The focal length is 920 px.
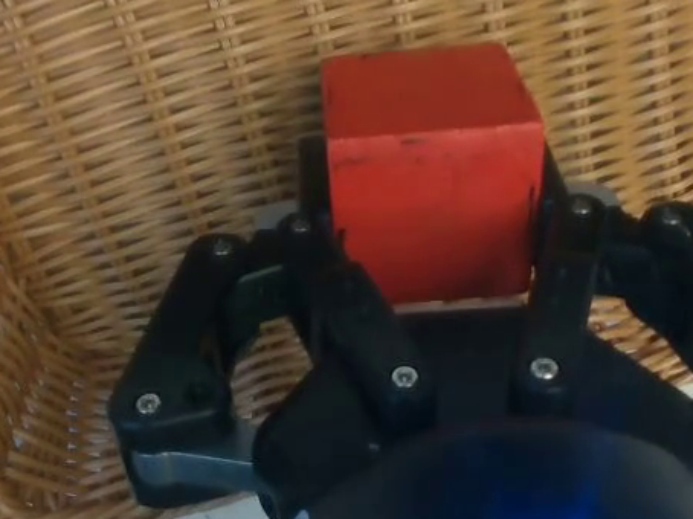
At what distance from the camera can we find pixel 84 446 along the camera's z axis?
29.5 centimetres

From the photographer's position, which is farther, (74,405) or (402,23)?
(74,405)

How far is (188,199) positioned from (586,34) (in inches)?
5.18

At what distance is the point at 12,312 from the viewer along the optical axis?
285 mm

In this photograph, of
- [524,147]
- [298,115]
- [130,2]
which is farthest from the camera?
[298,115]

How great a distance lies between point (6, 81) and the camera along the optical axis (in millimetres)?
267

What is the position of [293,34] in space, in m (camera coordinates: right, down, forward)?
(-0.015, -0.066, 0.274)

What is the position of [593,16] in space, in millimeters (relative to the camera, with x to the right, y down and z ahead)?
(74, -73, 287)

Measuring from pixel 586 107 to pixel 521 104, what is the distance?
0.340 ft

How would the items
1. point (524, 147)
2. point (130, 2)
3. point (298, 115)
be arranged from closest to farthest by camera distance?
1. point (524, 147)
2. point (130, 2)
3. point (298, 115)

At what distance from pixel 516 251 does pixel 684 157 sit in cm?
13.3

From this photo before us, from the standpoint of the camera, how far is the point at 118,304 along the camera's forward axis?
30.2cm

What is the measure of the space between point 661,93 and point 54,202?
193 millimetres

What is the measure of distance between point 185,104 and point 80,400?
0.341 feet

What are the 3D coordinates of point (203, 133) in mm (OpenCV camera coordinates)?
(-43, -38, 283)

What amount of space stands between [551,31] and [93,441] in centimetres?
19.2

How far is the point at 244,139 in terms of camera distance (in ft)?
0.937

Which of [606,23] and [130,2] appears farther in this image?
[606,23]

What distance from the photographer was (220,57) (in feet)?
0.899

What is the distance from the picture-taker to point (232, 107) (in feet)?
0.921

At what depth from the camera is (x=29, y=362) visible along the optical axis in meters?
0.291

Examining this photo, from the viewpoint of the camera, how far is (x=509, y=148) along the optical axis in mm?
195

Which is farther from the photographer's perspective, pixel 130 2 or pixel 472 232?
pixel 130 2
